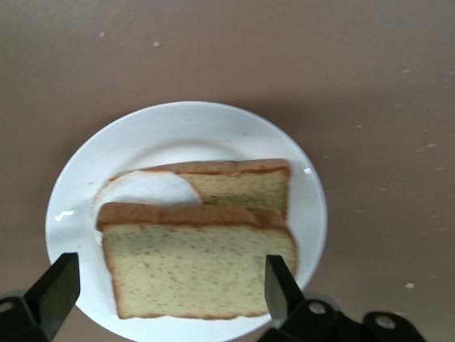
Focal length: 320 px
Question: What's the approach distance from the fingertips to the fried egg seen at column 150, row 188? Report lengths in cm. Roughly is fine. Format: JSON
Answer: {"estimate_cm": 8}

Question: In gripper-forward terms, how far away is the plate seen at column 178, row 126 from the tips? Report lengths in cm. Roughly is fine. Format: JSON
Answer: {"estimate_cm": 8}

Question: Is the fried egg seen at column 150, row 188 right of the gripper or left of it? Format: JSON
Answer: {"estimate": "left"}

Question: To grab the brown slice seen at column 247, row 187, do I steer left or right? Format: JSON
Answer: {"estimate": "right"}

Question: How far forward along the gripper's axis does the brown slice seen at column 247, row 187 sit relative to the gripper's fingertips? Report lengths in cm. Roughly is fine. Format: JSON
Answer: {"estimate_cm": 8}

